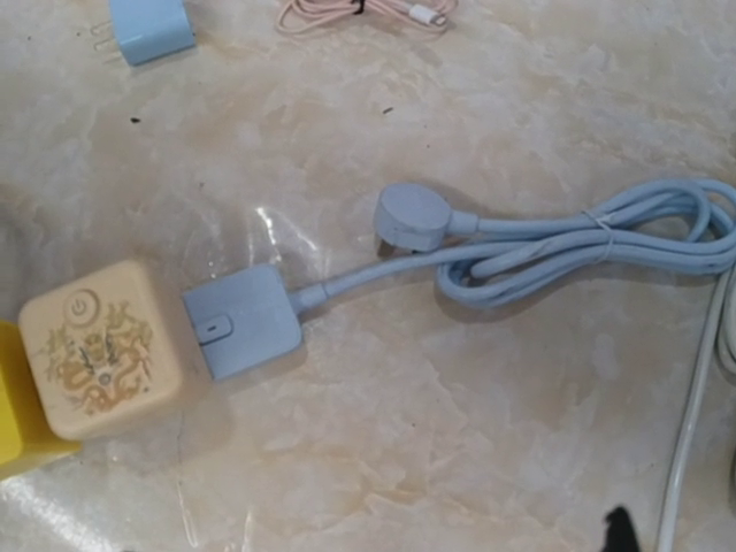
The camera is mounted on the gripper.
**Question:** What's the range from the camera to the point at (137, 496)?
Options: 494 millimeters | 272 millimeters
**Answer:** 272 millimeters

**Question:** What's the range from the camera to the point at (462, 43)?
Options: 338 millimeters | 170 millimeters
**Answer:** 338 millimeters

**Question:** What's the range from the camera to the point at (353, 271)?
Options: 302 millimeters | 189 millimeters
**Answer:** 302 millimeters

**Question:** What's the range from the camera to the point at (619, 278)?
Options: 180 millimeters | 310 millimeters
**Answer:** 310 millimeters

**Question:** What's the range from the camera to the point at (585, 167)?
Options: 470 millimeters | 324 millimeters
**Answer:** 324 millimeters

